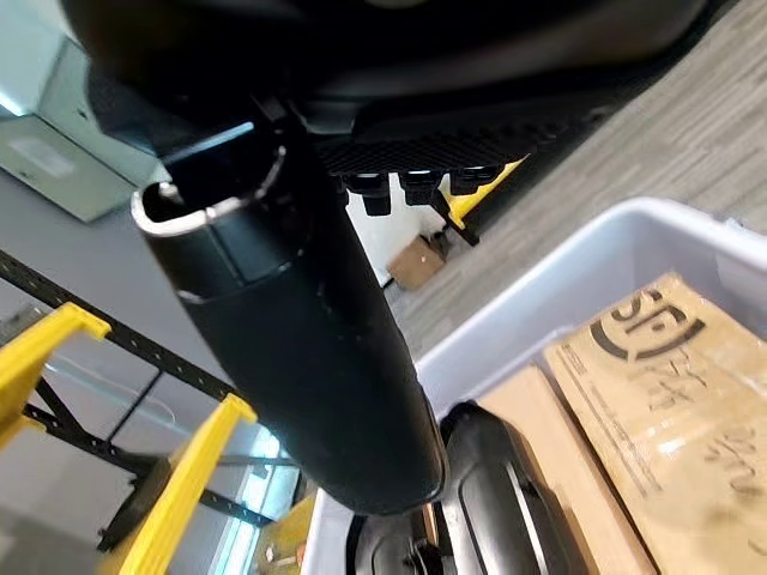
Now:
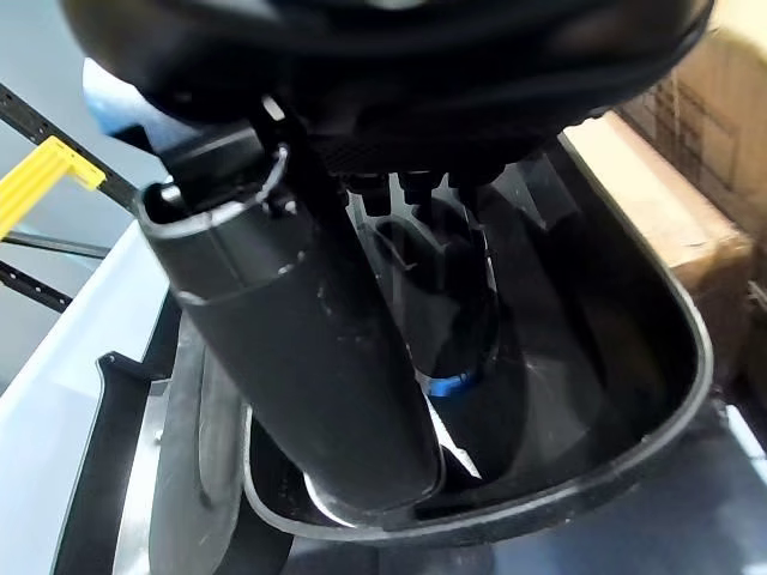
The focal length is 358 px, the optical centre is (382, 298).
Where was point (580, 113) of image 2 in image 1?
on the gripper
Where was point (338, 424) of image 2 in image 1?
on the gripper
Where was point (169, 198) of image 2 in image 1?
on the gripper
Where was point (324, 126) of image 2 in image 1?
on the gripper
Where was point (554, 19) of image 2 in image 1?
on the gripper
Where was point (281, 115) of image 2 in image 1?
on the gripper
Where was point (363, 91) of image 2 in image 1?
on the gripper
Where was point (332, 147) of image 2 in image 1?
on the gripper
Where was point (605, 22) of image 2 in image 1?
on the gripper
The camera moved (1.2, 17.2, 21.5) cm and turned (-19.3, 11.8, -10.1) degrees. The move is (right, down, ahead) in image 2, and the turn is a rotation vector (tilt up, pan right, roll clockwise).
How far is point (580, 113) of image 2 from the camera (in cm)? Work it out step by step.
In image 1: it moves with the camera, so can't triangulate
Estimated depth: about 5.4 cm
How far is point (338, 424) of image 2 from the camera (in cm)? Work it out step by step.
In image 1: it moves with the camera, so can't triangulate
Estimated depth: about 6.9 cm
